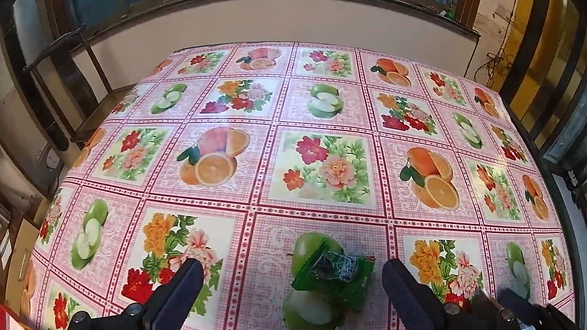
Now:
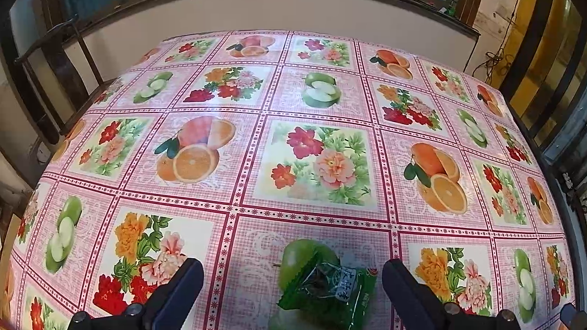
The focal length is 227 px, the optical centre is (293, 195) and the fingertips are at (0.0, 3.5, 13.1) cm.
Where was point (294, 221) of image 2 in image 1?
[304, 218]
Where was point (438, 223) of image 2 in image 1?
[431, 218]
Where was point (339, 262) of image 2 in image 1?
[342, 251]
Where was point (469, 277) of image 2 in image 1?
[460, 267]
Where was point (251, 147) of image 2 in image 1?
[265, 154]
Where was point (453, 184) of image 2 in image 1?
[446, 184]
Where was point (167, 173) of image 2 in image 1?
[190, 178]
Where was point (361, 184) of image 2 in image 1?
[361, 186]
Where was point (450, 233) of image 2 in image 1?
[442, 227]
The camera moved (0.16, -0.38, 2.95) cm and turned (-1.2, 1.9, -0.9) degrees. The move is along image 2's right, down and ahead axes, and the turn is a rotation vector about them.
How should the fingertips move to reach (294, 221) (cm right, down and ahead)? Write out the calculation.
Same point in image 1: (304, 218)
Lens distortion: small
Without the rotation = (304, 218) rotated by (1.2, -1.9, 0.9) degrees = (296, 213)
Parallax in y = 213 - 221 = -8 px, too small to triangulate
Depth by eye ≈ 16.5 cm
Right of the camera = (x - centre x) × depth / focal length = (294 - 293) × 16.5 / 227 = 0.1 cm
Down from the camera = (y - centre y) × depth / focal length = (221 - 195) × 16.5 / 227 = 1.9 cm
From the fingertips = (right, down, depth) - fingertips = (0.1, 1.9, 16.5) - (0.0, 3.5, 13.1) = (0.1, -1.6, 3.4) cm
Would closing now pinch that exact spot? no
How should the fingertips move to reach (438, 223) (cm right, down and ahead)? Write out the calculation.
Same point in image 1: (431, 218)
Lens distortion: too large to triangulate
Depth by eye ≈ 16.8 cm
Right of the camera ≈ 12.6 cm
Down from the camera ≈ 2.4 cm
From the fingertips = (right, down, depth) - fingertips = (12.6, 2.4, 16.8) - (0.0, 3.5, 13.1) = (12.6, -1.1, 3.7) cm
Would closing now pinch that exact spot? no
